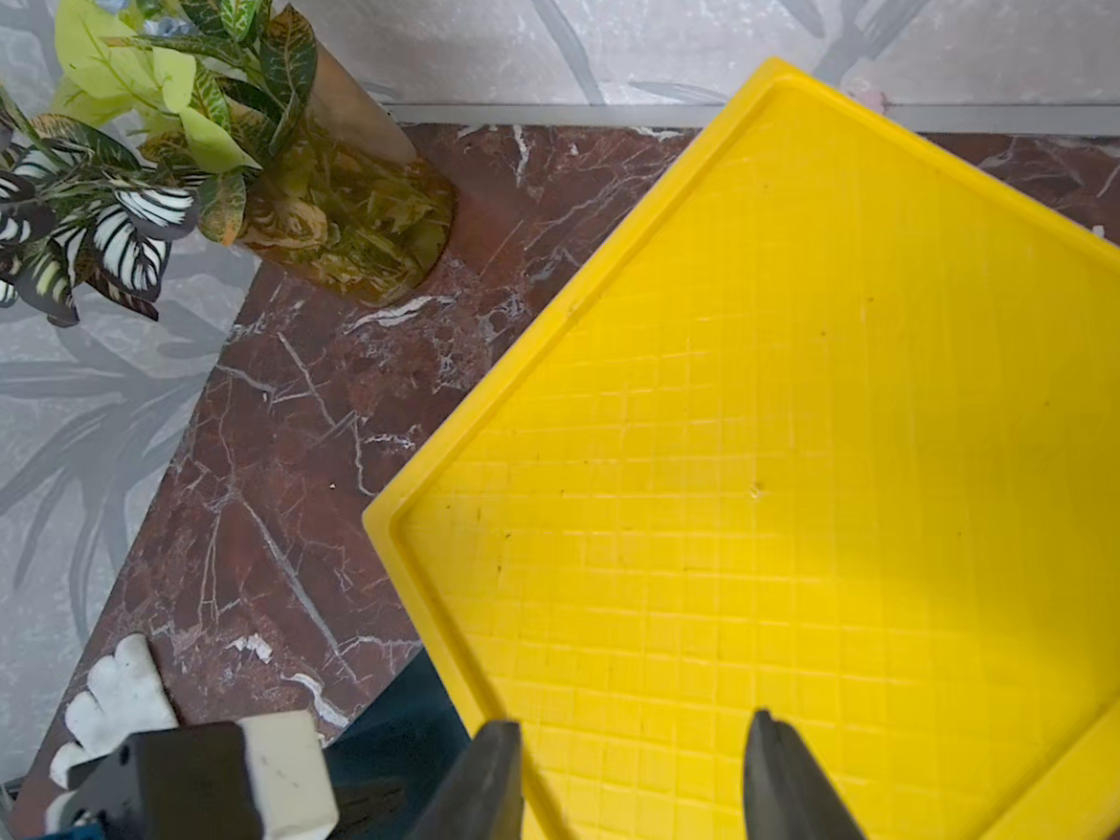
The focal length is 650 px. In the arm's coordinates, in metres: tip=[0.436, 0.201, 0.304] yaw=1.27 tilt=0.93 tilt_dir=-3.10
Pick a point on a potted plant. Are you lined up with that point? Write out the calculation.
Potted plant: pixel (264, 157)
Where the gripper would land, going straight down: (758, 716)
Offset right in the picture ~ -0.313 m
Offset up in the picture ~ 0.294 m
Picture right, in the arm's axes = (cos(yaw), sin(yaw)) = (cos(1.27), sin(1.27)) = (0.296, 0.955)
Picture up, in the arm's axes = (-sin(yaw), cos(yaw)) = (-0.955, 0.296)
Move = offset right * picture right + offset up * picture up = -0.313 * (0.296, 0.955) + 0.294 * (-0.955, 0.296) = (-0.373, -0.212) m
Target = tip + move = (0.436, 0.201) + (-0.373, -0.212) = (0.063, -0.011) m
Length of the move = sqrt((-0.373)**2 + (-0.212)**2) = 0.429 m
Lined up (within 0.02 m)? 0.429 >= 0.02, so no
